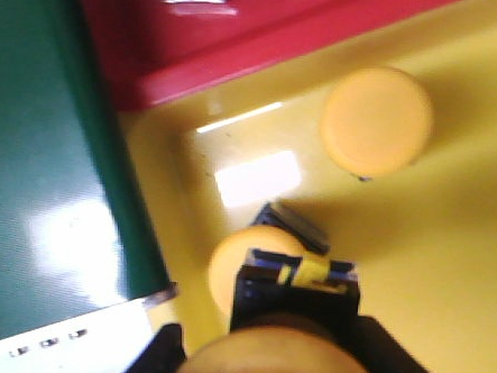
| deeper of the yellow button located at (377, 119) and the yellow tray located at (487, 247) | yellow tray |
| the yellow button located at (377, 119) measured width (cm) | 3.7 |
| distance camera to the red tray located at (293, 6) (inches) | 10.3 |
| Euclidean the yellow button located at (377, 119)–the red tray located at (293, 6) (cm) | 10.1 |
